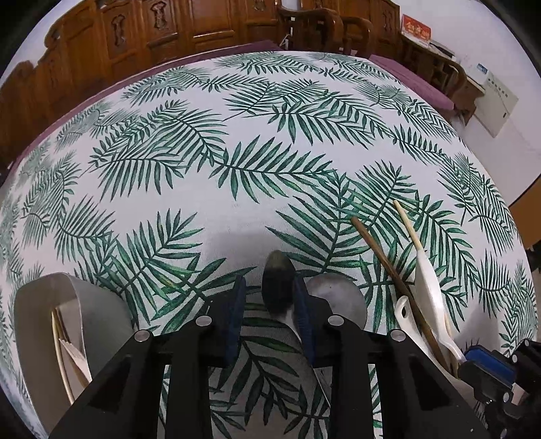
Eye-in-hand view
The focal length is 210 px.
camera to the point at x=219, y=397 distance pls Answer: 3.8 inches
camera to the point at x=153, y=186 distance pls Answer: 6.6 inches
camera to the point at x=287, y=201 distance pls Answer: 6.3 inches
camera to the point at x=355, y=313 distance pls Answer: 4.7 inches
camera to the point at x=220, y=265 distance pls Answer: 5.4 inches
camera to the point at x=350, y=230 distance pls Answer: 5.9 inches
